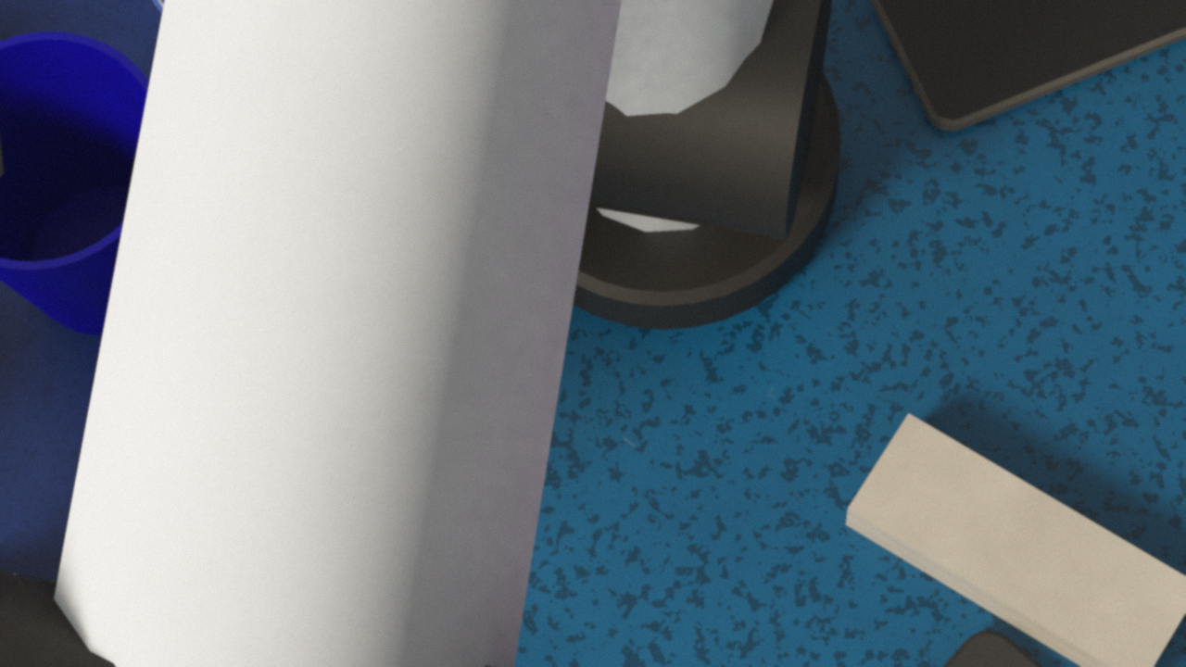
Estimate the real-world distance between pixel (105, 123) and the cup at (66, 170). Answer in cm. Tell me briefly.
Roughly 3.8 centimetres.
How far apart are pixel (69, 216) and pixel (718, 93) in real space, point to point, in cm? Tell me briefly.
Roughly 28.4 centimetres in a straight line.
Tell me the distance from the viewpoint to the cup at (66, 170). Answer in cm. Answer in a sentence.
It's roughly 106.7 centimetres from the lens.
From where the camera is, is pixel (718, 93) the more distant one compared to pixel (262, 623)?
yes
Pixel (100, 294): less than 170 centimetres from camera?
yes
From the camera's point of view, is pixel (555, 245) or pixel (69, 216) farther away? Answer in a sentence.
It would be pixel (69, 216).
